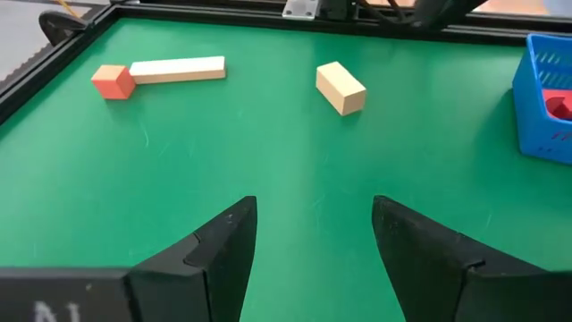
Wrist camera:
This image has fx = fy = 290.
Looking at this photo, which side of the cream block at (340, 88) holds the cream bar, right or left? left
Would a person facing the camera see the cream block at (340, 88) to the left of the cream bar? yes
